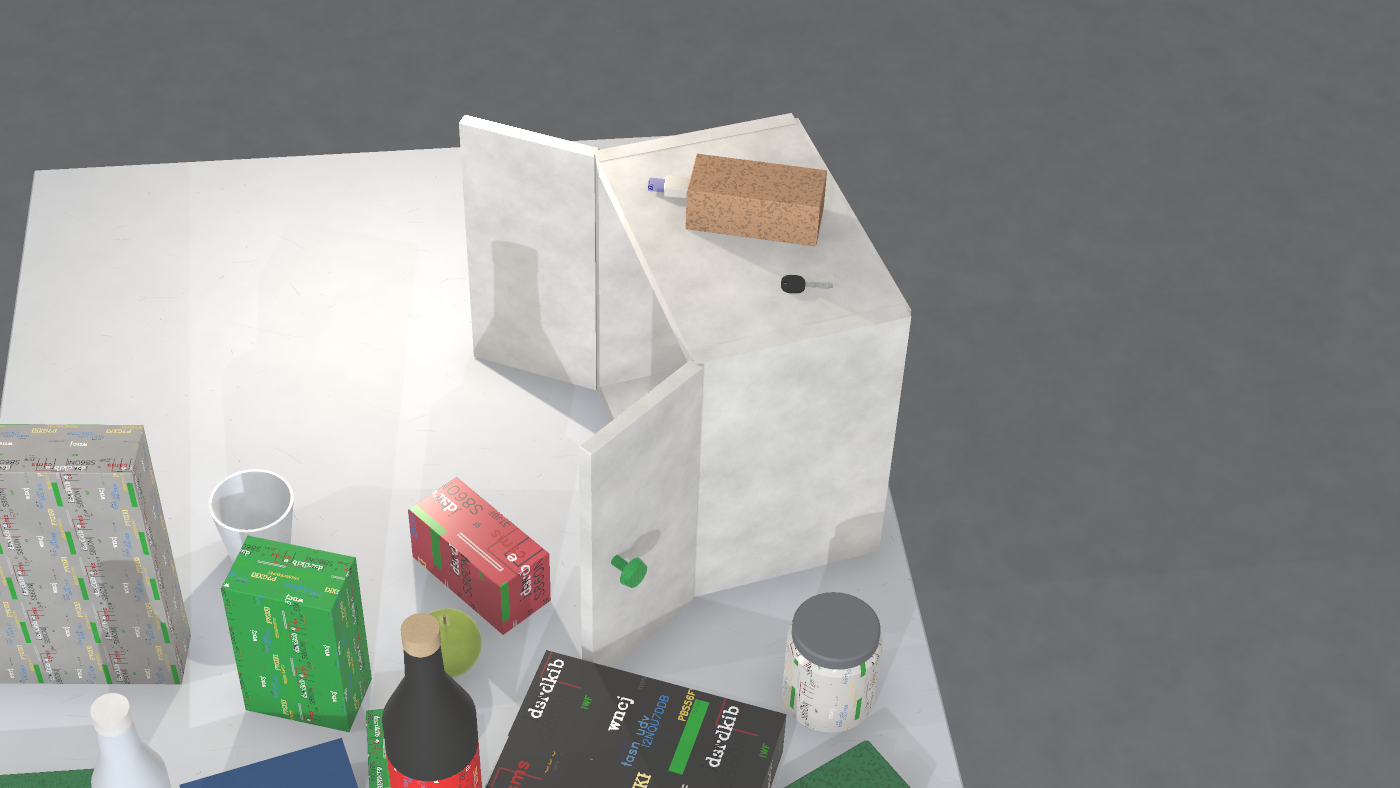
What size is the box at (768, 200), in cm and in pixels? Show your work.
Physical size ≈ 12.3 cm
Opposite edges: (687, 190), (823, 208)
Size in pixels = √((823 - 687)² + (208 - 190)²) = 137 px
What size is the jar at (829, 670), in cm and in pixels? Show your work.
Physical size ≈ 12.8 cm
Opposite edges: (821, 731), (841, 593)
Size in pixels = √((841 - 821)² + (731 - 593)²) = 139 px
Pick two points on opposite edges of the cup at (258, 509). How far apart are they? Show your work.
Physical size ≈ 7.8 cm
Opposite edges: (215, 524), (293, 498)
Size in pixels = √((293 - 215)² + (524 - 498)²) = 82 px
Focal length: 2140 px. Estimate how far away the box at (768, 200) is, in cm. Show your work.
Distance = focal length · physical size / size in pixels = 2140 · 12.3 / 137 = 192.1 cm
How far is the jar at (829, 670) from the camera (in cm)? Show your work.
Distance = focal length · physical size / size in pixels = 2140 · 12.8 / 139 = 197.1 cm
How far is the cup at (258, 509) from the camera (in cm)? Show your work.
Distance = focal length · physical size / size in pixels = 2140 · 7.8 / 82 = 203.6 cm
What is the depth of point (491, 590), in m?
1.995
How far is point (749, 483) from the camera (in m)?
1.975
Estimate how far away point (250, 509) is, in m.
2.083
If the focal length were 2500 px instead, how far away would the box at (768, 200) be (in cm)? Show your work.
Distance = focal length · physical size / size in pixels = 2500 · 12.3 / 137 = 224.5 cm
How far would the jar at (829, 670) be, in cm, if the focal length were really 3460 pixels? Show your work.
Distance = focal length · physical size / size in pixels = 3460 · 12.8 / 139 = 318.6 cm
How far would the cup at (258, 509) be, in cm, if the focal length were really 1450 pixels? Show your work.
Distance = focal length · physical size / size in pixels = 1450 · 7.8 / 82 = 137.9 cm
